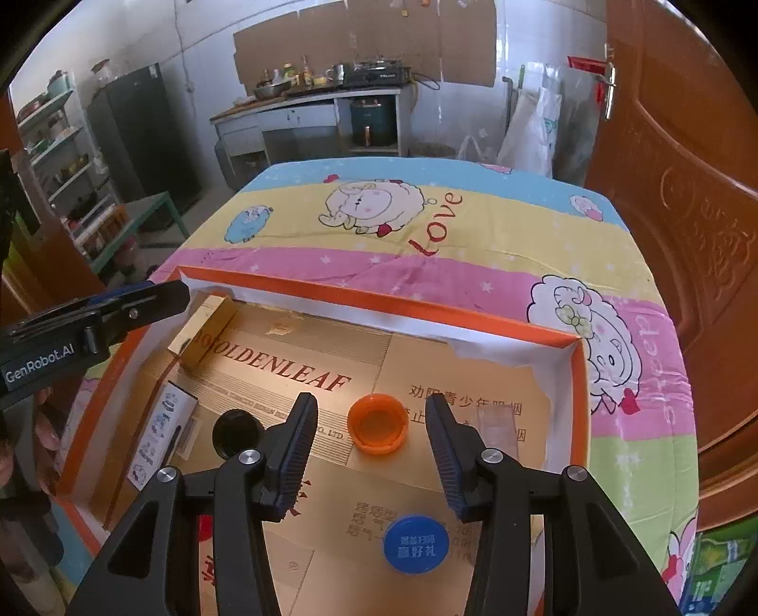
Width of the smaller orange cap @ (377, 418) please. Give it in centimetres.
Roughly 3.0 centimeters.

